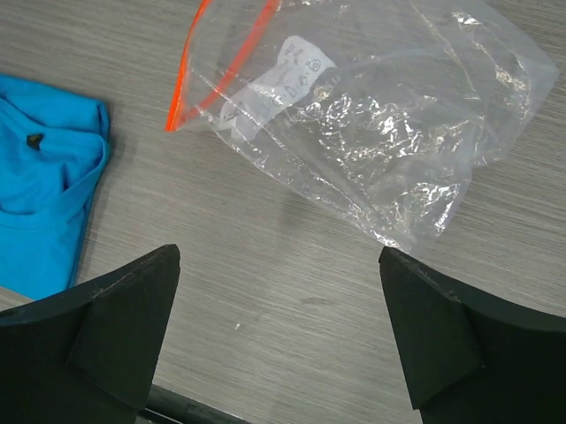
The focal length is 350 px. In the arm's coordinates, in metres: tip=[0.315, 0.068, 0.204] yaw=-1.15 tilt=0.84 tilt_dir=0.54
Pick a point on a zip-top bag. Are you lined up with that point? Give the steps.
Zip-top bag: pixel (371, 115)
Where the gripper would land if lowered straight down: (305, 223)
Error right in the image ~ 0.059 m
Error up in the image ~ 0.100 m
Image right, in the arm's axes = (cos(yaw), sin(yaw)) = (cos(-1.15), sin(-1.15)) = (0.408, -0.913)
Image up, in the arm's axes = (-sin(yaw), cos(yaw)) = (0.913, 0.408)
Move = error right * image right + error up * image up = 0.059 * (0.408, -0.913) + 0.100 * (0.913, 0.408) = (0.115, -0.013) m
Goal = tip + move = (0.315, 0.068) + (0.115, -0.013) = (0.430, 0.055) m
Length of the move = sqrt(0.115**2 + (-0.013)**2) = 0.116 m
Lined up (within 0.02 m)? 0.116 >= 0.02, so no
